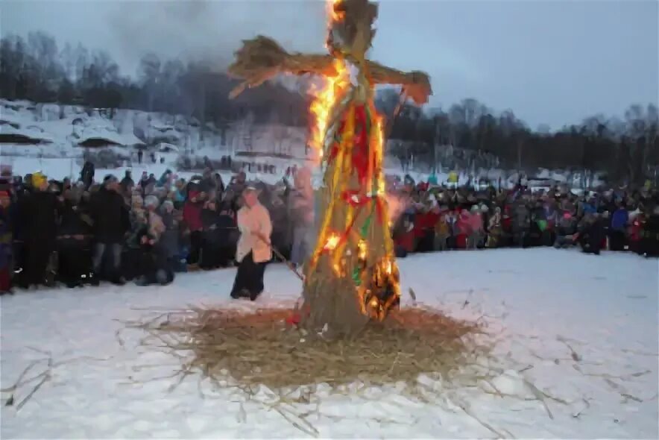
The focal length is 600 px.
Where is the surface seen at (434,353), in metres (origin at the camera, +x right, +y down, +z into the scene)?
(0.96, 1.21, 5.43)

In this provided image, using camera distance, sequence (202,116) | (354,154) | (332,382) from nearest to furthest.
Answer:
1. (332,382)
2. (354,154)
3. (202,116)

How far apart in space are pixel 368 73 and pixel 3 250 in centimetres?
536

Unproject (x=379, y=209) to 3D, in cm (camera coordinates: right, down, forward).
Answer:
(47, -10, 573)

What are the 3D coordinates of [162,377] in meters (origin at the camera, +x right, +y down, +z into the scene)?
(-1.35, 1.28, 4.86)

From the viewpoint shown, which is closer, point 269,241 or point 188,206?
point 269,241

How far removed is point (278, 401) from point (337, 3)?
3655 millimetres

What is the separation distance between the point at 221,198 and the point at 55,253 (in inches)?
137

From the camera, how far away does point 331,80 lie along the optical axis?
19.1ft

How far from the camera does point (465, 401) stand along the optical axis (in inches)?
179

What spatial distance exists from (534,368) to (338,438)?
237cm

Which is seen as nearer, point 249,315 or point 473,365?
point 473,365

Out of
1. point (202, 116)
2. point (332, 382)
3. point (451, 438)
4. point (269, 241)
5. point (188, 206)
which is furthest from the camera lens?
point (202, 116)

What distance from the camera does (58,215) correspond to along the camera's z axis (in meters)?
8.66

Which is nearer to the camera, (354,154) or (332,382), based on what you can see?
(332,382)

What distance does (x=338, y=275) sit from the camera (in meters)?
5.52

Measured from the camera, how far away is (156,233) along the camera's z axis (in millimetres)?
9117

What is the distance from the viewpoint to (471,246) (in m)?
15.5

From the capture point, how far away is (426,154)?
24.0 m

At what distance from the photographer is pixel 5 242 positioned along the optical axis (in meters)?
7.92

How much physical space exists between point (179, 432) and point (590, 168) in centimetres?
2670

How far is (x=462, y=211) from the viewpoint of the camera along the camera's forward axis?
15.5 m

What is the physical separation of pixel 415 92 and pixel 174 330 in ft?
11.3
